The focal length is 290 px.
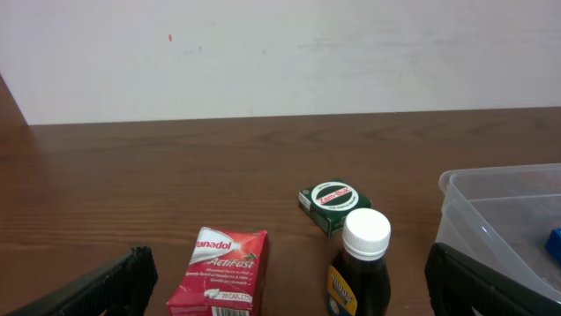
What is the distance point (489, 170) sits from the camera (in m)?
0.262

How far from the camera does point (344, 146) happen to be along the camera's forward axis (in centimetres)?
50.4

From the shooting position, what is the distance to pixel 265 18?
53.4 centimetres

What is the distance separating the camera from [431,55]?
0.552 meters

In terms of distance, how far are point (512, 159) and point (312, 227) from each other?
355mm

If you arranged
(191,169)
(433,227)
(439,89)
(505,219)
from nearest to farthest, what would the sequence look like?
(505,219) < (433,227) < (191,169) < (439,89)

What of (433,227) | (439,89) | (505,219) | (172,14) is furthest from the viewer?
(439,89)

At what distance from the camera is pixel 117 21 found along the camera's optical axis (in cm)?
55.0

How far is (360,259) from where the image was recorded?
18.6 centimetres

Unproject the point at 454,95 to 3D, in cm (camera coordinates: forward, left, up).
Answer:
(59.0, -36.4, 13.0)

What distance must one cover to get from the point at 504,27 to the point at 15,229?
835 mm

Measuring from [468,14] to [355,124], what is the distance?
28.2 centimetres

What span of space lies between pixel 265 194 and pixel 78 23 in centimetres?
51.0

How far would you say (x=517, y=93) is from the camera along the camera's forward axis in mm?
582

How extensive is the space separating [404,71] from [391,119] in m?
0.099

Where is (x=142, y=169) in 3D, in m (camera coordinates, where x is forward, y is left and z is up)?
(0.471, 0.226, -0.018)

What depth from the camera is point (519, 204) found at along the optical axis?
0.923 feet

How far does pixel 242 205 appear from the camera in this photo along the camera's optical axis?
1.252 feet

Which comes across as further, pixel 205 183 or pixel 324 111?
pixel 324 111

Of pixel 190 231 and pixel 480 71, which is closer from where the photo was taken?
pixel 190 231

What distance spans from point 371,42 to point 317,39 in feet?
0.339

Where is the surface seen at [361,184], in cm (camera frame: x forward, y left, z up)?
(40.9, -11.6, -3.7)

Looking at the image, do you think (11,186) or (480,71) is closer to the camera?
(11,186)
